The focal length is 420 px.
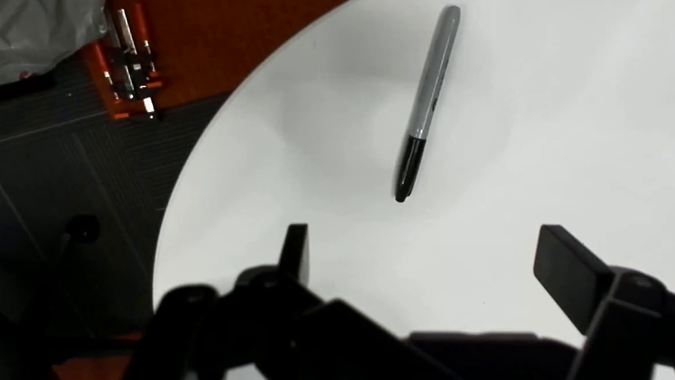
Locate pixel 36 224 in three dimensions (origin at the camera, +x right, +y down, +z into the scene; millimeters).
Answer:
(-792, 91, 1122)

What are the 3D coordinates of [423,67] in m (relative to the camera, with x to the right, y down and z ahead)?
(0.057, -0.082, 0.281)

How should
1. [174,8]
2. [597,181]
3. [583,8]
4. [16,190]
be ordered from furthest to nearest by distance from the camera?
[16,190]
[174,8]
[597,181]
[583,8]

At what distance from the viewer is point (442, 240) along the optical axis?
0.34 metres

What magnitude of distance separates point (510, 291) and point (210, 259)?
0.822 feet

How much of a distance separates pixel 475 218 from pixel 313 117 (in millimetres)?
148

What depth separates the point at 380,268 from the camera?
34.6cm

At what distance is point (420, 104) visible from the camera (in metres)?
0.28

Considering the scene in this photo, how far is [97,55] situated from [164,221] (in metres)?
0.80

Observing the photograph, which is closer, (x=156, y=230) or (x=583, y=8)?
(x=583, y=8)

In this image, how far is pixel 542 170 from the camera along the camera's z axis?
31.2 centimetres

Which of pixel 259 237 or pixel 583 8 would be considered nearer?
pixel 583 8

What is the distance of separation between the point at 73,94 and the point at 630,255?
110.4 cm

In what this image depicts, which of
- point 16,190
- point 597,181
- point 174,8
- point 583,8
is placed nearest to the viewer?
point 583,8

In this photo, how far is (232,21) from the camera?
918mm

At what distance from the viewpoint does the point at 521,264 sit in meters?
0.34

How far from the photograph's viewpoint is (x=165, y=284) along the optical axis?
344mm

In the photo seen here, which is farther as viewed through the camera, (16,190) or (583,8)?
(16,190)

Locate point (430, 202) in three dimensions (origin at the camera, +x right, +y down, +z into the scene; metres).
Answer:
(0.071, 0.010, 0.322)

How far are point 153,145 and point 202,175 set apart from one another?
0.81 m

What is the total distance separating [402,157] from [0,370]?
2.885ft

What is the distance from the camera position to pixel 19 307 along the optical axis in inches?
48.15

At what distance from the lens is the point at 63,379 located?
4.341 ft
